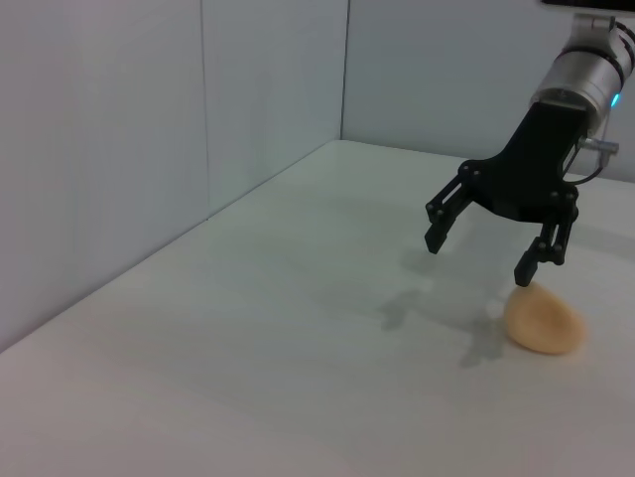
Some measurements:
pixel (x=427, y=399) depth estimate: 422 millimetres
more distant: pixel (x=146, y=138) or pixel (x=343, y=377): pixel (x=146, y=138)
depth to pixel (x=624, y=460): 381 millimetres
